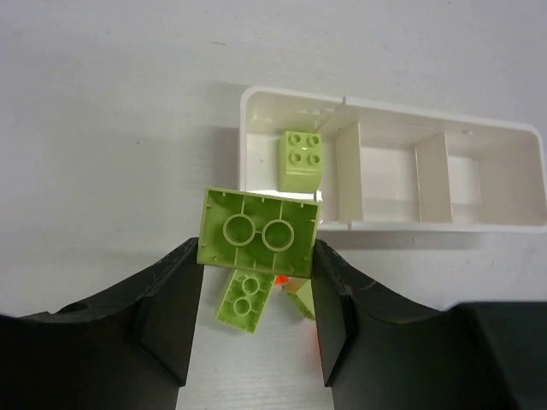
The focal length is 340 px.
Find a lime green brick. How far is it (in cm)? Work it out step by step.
Location: (301, 149)
Endpoints: (300, 132), (300, 191)
Apparent size = 191 - 132 = 59 px
Physical size ≈ 4.9 cm
Depth = focal length * physical size / apparent size = 340 * 4.9 / 59 = 28.2 cm
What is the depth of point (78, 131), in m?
0.248
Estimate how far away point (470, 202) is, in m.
0.342
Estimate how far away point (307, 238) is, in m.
0.140
